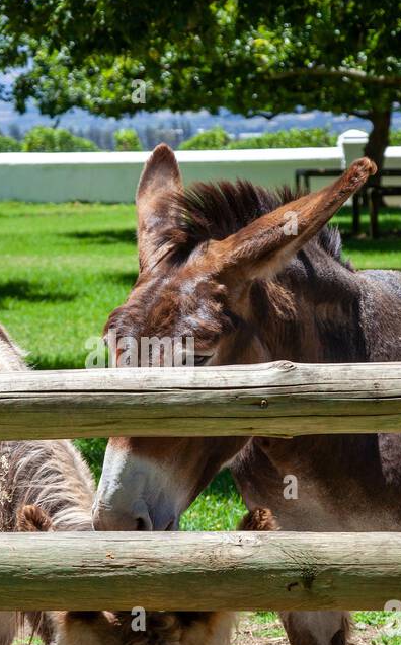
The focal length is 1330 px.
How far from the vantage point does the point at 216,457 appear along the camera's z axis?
3810 millimetres

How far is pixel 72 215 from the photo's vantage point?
34492 millimetres

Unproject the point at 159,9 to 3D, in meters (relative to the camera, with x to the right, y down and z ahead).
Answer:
(-0.26, -1.92, 8.31)

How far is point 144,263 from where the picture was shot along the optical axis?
4.07 m

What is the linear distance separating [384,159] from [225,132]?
1378 centimetres

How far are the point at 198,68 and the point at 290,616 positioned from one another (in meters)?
18.1

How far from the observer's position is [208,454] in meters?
3.78

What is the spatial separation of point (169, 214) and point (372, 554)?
125cm

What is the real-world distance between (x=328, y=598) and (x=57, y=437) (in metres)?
0.85

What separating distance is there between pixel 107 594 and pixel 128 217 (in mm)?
29825

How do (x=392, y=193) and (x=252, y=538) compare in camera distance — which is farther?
(x=392, y=193)

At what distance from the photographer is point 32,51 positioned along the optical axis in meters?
18.6

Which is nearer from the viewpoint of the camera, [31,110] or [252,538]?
[252,538]

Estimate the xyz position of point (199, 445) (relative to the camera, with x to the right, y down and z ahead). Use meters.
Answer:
(0.00, 0.35, 3.73)

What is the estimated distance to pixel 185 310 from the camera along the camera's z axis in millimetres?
3804

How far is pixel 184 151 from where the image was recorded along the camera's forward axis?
39.6 meters

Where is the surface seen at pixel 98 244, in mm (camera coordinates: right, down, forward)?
(-1922, -1457, 25059)

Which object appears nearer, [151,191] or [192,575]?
[192,575]

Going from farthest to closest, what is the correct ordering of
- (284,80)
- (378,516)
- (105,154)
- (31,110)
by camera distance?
(31,110) → (105,154) → (284,80) → (378,516)

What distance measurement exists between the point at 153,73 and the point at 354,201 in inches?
378

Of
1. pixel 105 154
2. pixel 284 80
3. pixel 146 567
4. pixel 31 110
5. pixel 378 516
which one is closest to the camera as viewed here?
pixel 146 567

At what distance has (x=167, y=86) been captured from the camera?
24.7 metres

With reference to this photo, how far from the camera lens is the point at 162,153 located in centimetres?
448
